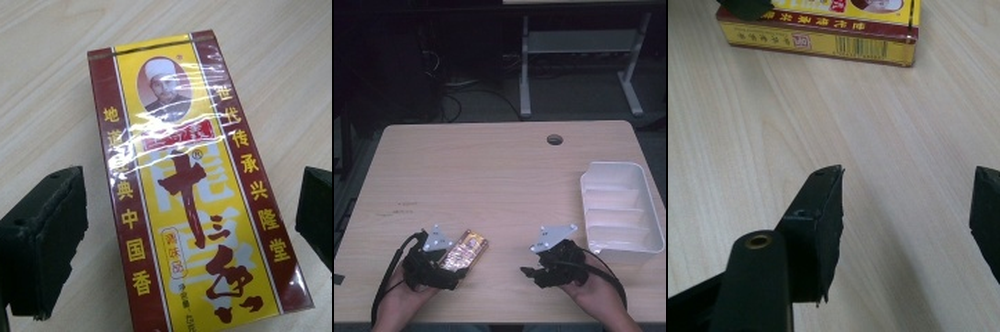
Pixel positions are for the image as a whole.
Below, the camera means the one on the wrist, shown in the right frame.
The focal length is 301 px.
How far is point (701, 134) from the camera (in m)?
0.170
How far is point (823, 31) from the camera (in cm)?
17.6
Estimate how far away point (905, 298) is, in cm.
13.9
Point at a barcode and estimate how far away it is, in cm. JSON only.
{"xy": [861, 47], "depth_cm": 18.4}
